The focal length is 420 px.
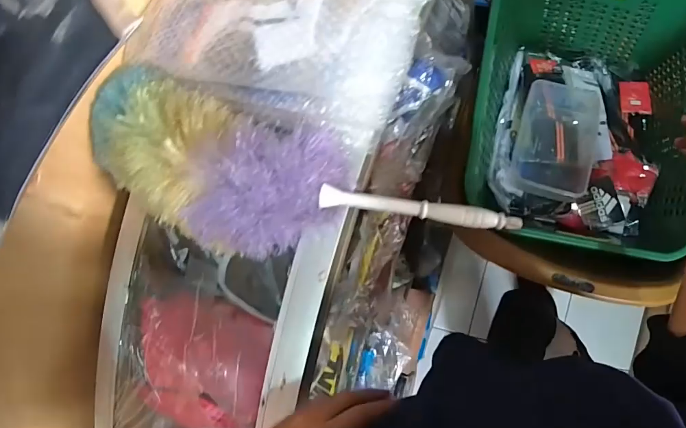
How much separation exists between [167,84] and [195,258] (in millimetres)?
203

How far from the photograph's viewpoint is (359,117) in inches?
15.73

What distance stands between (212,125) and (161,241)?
9.26 inches

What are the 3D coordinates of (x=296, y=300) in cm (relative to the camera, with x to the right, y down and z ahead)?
(-4.8, 8.5, 41.5)

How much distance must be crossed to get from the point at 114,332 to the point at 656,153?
1044 mm

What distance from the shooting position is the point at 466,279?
133.8 centimetres

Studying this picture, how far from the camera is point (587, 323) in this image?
1134 millimetres

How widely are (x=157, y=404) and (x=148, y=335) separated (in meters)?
0.09

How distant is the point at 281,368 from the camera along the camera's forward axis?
406 millimetres

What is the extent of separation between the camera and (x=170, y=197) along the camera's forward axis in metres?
0.40

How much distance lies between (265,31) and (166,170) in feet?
0.55

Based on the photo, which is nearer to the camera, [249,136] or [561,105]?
[249,136]

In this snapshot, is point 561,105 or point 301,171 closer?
point 301,171

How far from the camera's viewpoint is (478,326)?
1.26 meters

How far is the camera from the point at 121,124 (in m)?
0.41

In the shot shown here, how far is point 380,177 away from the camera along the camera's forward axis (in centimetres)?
56.2

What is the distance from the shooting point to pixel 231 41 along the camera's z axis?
410 millimetres

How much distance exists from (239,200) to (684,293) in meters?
0.43

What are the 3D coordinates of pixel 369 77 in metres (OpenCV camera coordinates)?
(0.021, -0.130, 0.393)

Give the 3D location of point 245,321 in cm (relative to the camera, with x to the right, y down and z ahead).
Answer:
(-12.4, 12.7, 49.6)
